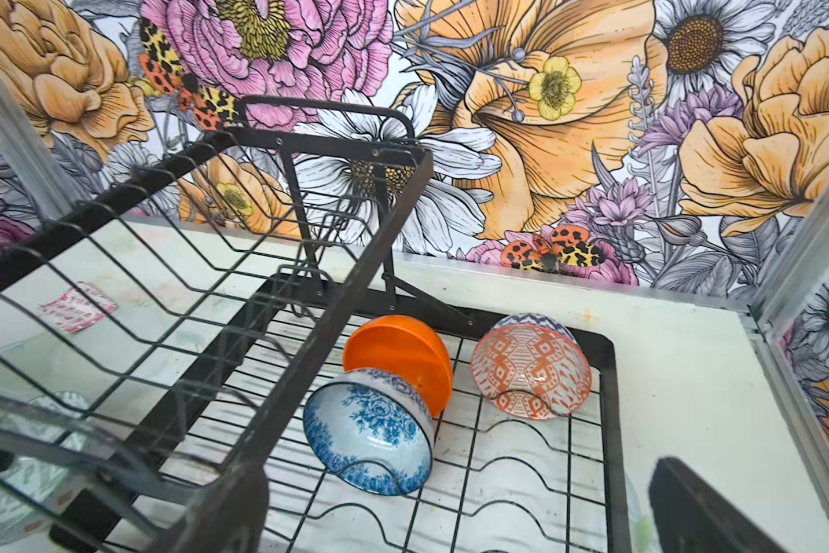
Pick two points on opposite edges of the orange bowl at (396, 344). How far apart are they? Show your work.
Physical size ≈ 10.2 cm
Opposite edges: (355, 331), (452, 381)
Apparent size = √((452 − 355)² + (381 − 331)²) = 109 px
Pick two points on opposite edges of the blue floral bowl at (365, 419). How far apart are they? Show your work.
Physical size ≈ 11.3 cm
Opposite edges: (368, 367), (368, 491)
Apparent size = 491 − 367 = 124 px
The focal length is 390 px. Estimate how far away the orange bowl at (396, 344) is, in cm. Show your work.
Depth = focal length × physical size ÷ apparent size = 390 × 10.2 ÷ 109 = 36.5 cm
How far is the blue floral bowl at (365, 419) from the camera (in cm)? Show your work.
Depth = focal length × physical size ÷ apparent size = 390 × 11.3 ÷ 124 = 35.5 cm
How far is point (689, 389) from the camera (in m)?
0.45
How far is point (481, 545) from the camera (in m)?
0.32
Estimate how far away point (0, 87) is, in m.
0.61
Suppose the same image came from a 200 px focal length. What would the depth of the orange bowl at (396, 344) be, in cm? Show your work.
Depth = focal length × physical size ÷ apparent size = 200 × 10.2 ÷ 109 = 18.7 cm
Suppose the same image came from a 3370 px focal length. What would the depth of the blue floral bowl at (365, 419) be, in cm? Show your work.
Depth = focal length × physical size ÷ apparent size = 3370 × 11.3 ÷ 124 = 307.1 cm
